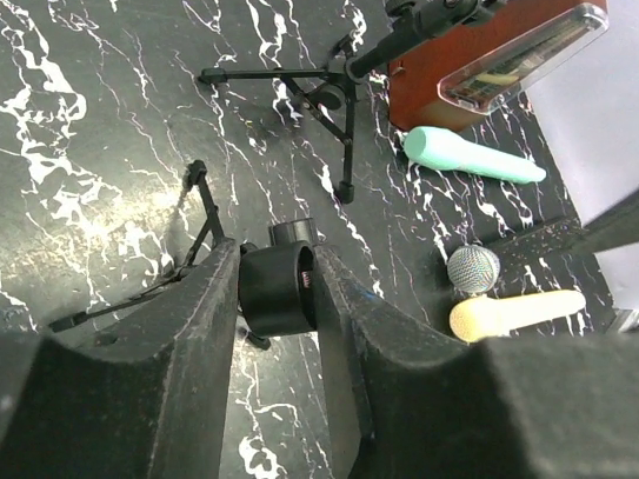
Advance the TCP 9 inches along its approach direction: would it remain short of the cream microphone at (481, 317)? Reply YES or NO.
NO
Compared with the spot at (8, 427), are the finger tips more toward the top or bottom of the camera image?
The finger tips are nearer the top of the camera image than the spot at (8, 427).
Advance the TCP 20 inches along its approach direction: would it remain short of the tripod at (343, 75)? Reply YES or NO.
NO
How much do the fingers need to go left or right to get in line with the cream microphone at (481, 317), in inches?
Probably 8.2 inches right.
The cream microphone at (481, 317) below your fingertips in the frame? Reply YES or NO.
YES.
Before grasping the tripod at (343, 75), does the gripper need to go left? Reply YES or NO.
NO
